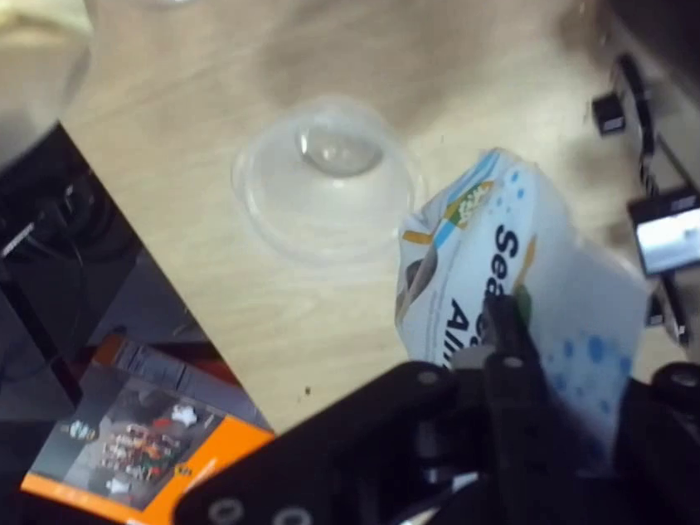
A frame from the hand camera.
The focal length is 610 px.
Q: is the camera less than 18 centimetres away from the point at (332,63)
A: Nope.
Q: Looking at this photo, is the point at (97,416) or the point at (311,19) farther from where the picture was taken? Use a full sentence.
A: Out of the point at (97,416) and the point at (311,19), the one further from the camera is the point at (97,416).
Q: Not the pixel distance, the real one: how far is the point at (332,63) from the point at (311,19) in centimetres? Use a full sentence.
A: Between the point at (332,63) and the point at (311,19), the distance is 2.5 centimetres.
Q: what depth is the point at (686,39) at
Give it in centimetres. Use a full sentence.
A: The estimated depth of the point at (686,39) from the camera is 21.1 centimetres.
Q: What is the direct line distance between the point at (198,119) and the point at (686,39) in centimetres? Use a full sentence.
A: The real-world distance between the point at (198,119) and the point at (686,39) is approximately 25.8 centimetres.
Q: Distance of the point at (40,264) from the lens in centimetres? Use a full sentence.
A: The camera is separated from the point at (40,264) by 43.2 centimetres.
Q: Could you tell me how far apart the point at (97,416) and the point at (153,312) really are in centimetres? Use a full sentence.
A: Taking depth into account, the point at (97,416) and the point at (153,312) are 15.2 centimetres apart.
